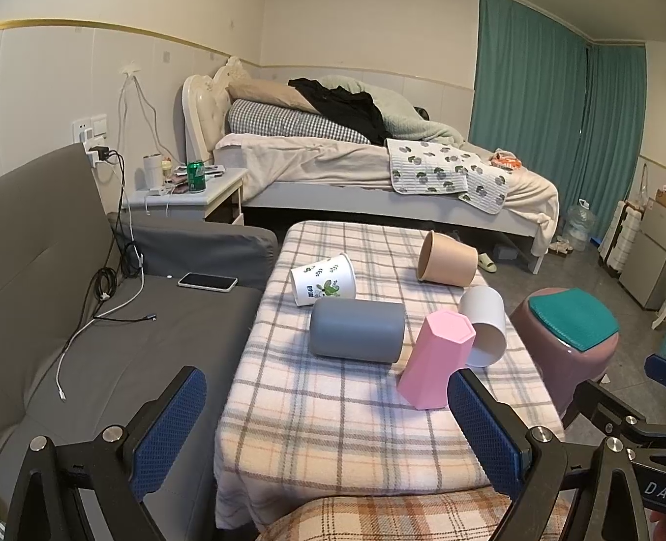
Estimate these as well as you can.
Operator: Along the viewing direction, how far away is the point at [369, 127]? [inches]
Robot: 60.6
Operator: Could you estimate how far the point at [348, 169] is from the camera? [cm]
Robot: 145.2
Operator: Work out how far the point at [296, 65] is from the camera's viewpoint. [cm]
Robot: 241.6
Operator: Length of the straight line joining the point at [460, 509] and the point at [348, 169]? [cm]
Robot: 145.2
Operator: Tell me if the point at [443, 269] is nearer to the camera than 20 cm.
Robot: no
